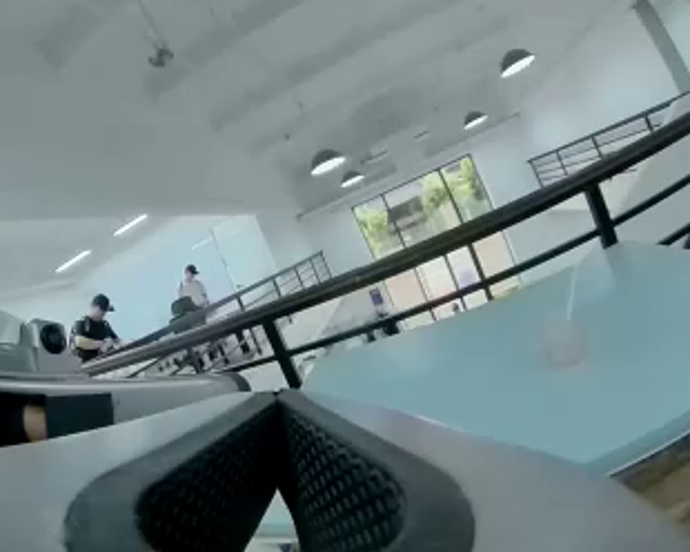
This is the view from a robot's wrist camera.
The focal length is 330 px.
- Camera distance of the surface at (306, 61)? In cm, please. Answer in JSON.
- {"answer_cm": 418}
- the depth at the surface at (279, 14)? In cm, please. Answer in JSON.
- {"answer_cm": 297}
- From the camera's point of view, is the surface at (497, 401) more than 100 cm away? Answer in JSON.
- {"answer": false}
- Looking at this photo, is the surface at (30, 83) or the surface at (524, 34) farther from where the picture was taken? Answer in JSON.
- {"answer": "surface at (524, 34)"}
